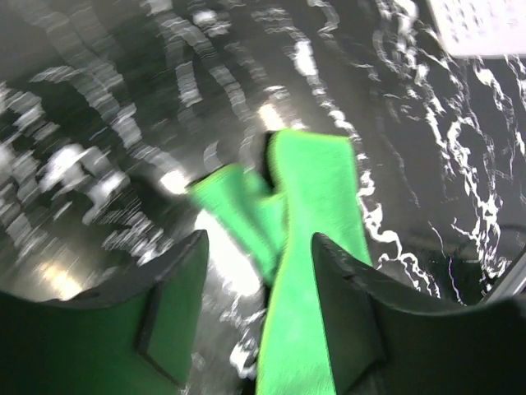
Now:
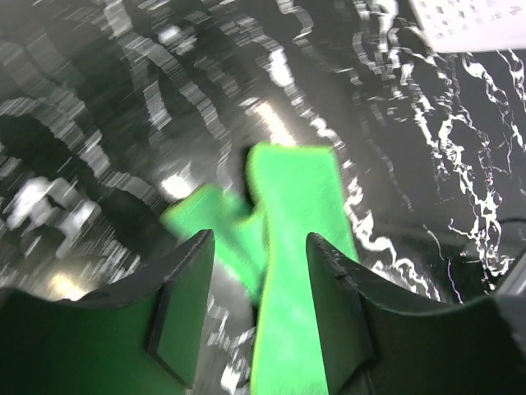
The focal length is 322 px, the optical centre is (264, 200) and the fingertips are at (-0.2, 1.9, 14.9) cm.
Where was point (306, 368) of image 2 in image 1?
[311, 348]
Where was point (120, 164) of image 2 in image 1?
[150, 138]
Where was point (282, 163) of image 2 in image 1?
[302, 149]
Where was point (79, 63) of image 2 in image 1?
[119, 37]
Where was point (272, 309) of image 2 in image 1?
[285, 290]
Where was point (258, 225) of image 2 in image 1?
[278, 206]
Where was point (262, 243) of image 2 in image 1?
[281, 223]
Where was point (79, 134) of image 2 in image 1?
[114, 106]
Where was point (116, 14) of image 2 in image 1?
out of view
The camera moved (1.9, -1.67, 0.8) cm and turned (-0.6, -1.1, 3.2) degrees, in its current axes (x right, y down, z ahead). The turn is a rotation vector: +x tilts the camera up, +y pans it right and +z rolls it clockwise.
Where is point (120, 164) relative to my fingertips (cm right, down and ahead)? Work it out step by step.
Match in image 1: (150, 138)
Lens distortion: small
Corrected for the turn = (150, 138) rotated by (0.6, 1.1, -3.2) degrees = (153, 141)
Parallax in x = 153 - 120 = 33 px
Pixels from centre = 153 - 264 = -111 px
Depth = (focal length * move right - pixels from centre * move ahead) / parallax = (322 * 1.9 - (-111) * 0.8) / 33 = (611.8 - (-88.8)) / 33 = 700.6 / 33 = 21.2 cm
Right of the camera = (x - centre x) * depth / focal length = (120 - 264) * 21.2 / 322 = -9.5 cm
Down from the camera = (y - centre y) * depth / focal length = (164 - 200) * 21.2 / 322 = -2.4 cm
From the fingertips = (right, down, depth) - fingertips = (-9.5, -2.4, 21.2) - (-0.2, 1.9, 14.9) = (-9.3, -4.3, 6.3) cm
Would closing now pinch that exact spot? no
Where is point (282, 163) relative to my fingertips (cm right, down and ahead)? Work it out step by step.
Match in image 1: (302, 149)
Lens distortion: small
Corrected for the turn = (302, 149) rotated by (0.6, 1.1, -3.2) degrees = (305, 143)
Parallax in x = 305 - 282 = 23 px
Pixels from centre = 305 - 264 = 41 px
Depth = (focal length * move right - pixels from centre * move ahead) / parallax = (322 * 1.9 - 41 * 0.8) / 23 = (611.8 - 32.8) / 23 = 579 / 23 = 25.2 cm
Right of the camera = (x - centre x) * depth / focal length = (282 - 264) * 25.2 / 322 = 1.4 cm
Down from the camera = (y - centre y) * depth / focal length = (163 - 200) * 25.2 / 322 = -2.9 cm
From the fingertips = (right, down, depth) - fingertips = (1.4, -2.9, 25.2) - (-0.2, 1.9, 14.9) = (1.6, -4.8, 10.3) cm
Would closing now pinch that exact spot? no
